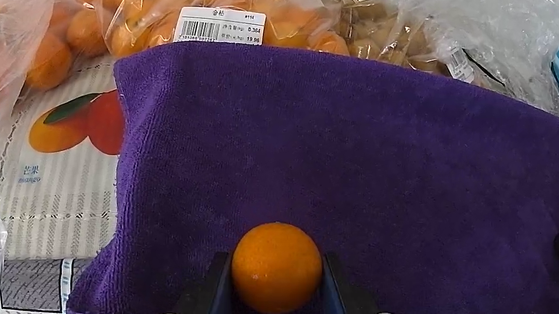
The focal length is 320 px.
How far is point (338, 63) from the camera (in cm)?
16.1
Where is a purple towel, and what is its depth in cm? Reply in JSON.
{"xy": [442, 189], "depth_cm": 16.8}
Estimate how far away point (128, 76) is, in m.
0.147
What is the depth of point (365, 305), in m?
0.084
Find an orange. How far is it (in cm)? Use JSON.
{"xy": [276, 261], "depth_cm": 10.3}
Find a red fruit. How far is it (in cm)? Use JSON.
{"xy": [105, 119], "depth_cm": 16.9}
